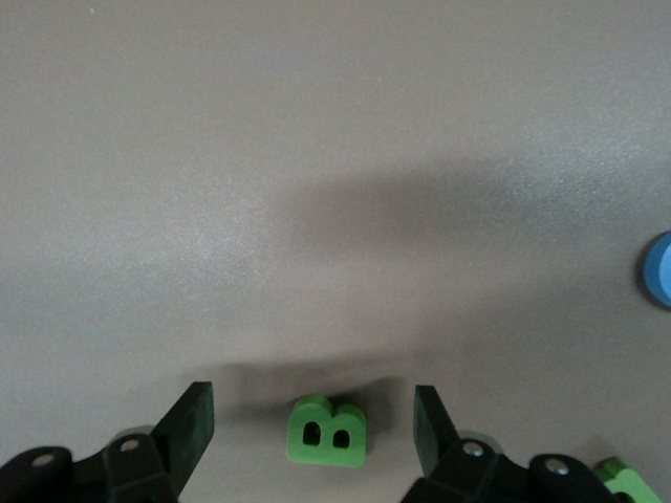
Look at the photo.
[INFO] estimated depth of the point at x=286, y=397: 16.7 cm
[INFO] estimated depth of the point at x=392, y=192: 15.9 cm
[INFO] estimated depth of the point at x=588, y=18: 15.2 cm
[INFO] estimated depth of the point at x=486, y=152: 15.7 cm
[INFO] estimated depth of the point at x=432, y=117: 15.7 cm
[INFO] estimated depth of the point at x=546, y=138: 15.6 cm
